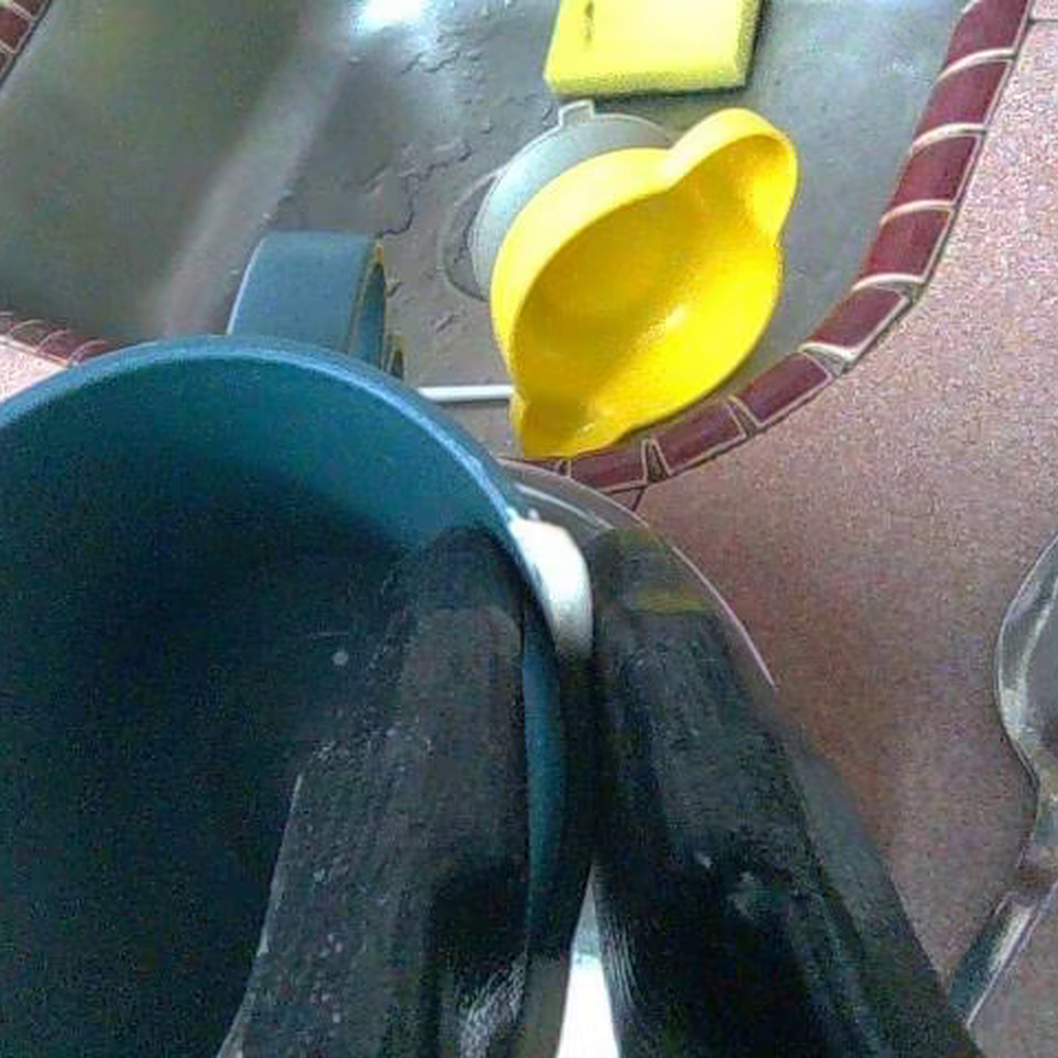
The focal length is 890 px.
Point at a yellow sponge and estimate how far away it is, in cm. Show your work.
Position in the image: (613, 45)
Opposite edges: (549, 48), (750, 48)
Apparent span = 750 - 549 = 201 px
Actual span ≈ 9.5 cm
Depth = focal length * actual span / apparent span = 890 * 9.5 / 201 = 42.1 cm
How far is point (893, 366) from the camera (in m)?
0.18
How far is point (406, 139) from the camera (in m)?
0.48
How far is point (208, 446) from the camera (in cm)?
9.0
